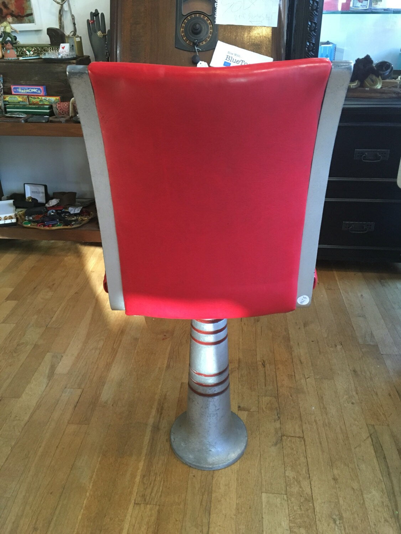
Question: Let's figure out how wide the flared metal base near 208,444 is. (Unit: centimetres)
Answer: 21.0 centimetres

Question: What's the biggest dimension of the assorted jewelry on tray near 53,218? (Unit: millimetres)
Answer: 329 millimetres

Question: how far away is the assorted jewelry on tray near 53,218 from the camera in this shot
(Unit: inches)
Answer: 116.4 inches

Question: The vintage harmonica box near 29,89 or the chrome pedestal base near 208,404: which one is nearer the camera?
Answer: The chrome pedestal base

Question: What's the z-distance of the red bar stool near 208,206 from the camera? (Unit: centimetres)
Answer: 139.6 centimetres

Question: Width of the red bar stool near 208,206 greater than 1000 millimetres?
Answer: No

